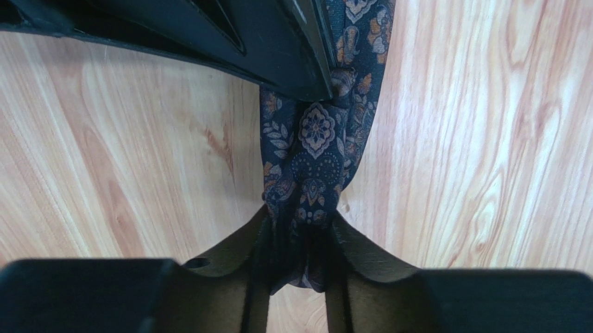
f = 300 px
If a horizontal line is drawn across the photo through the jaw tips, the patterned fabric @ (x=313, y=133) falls above it.
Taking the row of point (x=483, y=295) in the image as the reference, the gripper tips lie above it.
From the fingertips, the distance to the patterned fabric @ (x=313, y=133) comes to 5.2 cm.
